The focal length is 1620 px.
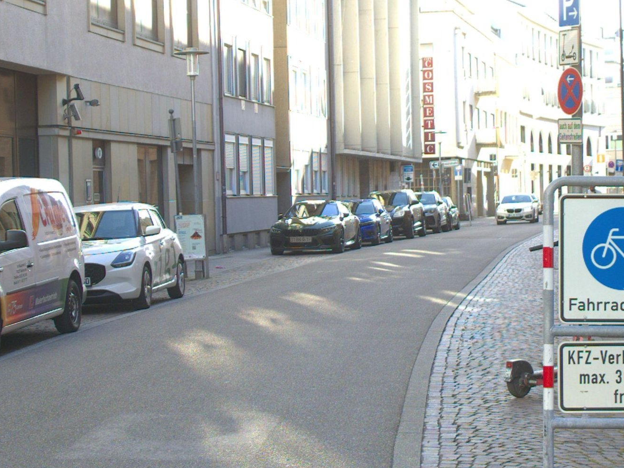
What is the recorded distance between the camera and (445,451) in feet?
32.4

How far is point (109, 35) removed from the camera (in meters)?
32.8

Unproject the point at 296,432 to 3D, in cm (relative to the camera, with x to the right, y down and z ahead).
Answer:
(-10, 128, 1049)

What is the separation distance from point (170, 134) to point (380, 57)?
98.6 ft

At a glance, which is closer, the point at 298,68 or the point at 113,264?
the point at 113,264

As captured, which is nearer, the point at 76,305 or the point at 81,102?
the point at 76,305

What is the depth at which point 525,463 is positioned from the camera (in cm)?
941

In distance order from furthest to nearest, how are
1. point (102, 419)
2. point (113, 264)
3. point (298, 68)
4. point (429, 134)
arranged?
point (429, 134) → point (298, 68) → point (113, 264) → point (102, 419)

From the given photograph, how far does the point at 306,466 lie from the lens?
30.4 ft

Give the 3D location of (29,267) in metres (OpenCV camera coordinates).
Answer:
(-2.89, 0.34, 16.52)

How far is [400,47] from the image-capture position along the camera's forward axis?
69.3m

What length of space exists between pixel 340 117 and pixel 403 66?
15758 millimetres

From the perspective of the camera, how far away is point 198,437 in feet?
34.5

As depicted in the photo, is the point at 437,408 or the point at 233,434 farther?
the point at 437,408

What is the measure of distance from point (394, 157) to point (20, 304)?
182 ft

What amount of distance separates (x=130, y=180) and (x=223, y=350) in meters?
18.7

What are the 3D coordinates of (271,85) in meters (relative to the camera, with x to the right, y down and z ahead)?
(-1.19, -4.30, 47.33)

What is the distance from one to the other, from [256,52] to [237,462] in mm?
36817

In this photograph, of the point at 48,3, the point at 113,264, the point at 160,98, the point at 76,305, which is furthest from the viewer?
the point at 160,98

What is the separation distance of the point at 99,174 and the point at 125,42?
3.43 m

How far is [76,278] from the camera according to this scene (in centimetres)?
1826

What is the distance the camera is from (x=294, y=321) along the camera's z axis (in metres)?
18.9

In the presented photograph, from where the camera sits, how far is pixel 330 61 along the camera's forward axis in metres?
56.2
